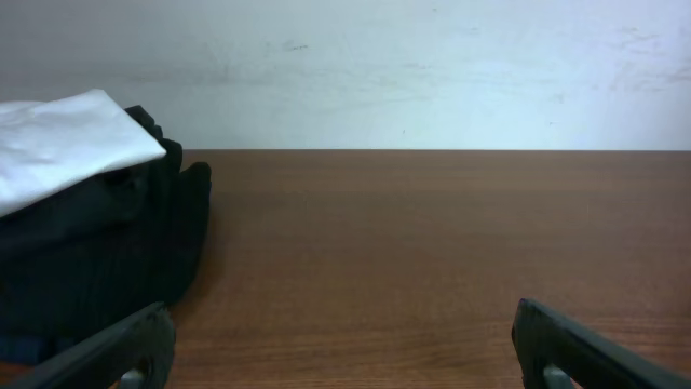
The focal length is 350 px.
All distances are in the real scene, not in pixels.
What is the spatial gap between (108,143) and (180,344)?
169 millimetres

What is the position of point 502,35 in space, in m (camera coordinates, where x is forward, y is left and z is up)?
(0.548, -0.245, 0.252)

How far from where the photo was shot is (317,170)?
1.835 ft

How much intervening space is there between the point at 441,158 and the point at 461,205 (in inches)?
6.10

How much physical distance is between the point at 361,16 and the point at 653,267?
1.603ft

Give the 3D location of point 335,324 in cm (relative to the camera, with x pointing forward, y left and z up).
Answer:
(30.0, 1.0, -11.1)

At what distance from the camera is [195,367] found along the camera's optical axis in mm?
262

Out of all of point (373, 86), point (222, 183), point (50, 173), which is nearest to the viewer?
point (50, 173)

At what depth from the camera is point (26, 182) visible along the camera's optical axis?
9.09 inches

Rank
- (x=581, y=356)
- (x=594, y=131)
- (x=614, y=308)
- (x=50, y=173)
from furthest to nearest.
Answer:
(x=594, y=131), (x=614, y=308), (x=50, y=173), (x=581, y=356)

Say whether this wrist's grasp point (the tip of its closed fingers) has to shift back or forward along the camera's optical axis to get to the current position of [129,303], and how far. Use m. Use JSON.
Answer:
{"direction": "forward", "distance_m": 0.163}

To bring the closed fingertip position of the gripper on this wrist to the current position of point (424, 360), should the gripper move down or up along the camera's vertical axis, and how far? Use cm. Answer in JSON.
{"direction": "down", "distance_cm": 9.5}

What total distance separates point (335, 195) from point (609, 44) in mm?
510

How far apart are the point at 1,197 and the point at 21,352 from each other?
0.11 metres

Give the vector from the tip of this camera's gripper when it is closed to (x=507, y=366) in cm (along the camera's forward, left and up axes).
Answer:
(17.3, -12.5, -9.8)

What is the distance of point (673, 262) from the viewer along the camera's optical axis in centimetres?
38.2

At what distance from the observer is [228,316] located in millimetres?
306

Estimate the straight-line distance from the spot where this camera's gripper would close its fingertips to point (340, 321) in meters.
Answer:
0.22

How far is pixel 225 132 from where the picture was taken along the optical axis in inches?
23.94

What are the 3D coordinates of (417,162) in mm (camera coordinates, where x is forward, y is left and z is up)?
(592, -118, 55)

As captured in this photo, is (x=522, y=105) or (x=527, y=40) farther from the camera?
(x=522, y=105)

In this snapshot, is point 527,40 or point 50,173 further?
point 527,40

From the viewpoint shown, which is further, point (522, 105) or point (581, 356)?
point (522, 105)

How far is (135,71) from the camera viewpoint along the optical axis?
21.75 inches

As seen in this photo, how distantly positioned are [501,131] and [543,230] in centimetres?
25.8

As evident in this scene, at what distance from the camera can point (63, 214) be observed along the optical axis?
25.5cm

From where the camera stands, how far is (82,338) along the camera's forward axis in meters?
0.24
